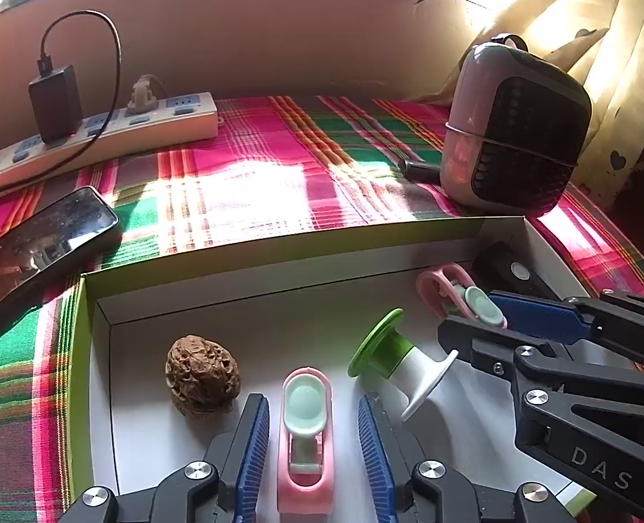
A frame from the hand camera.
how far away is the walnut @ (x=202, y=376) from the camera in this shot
103 mm.

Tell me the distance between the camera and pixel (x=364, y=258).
169 mm.

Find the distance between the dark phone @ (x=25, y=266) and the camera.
149 mm.

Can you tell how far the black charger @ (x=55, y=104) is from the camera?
219 mm.

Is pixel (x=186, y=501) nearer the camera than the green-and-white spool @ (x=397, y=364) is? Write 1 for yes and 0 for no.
1

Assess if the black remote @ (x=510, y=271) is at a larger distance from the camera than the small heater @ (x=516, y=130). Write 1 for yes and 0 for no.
0

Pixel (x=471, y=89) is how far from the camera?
199 mm.

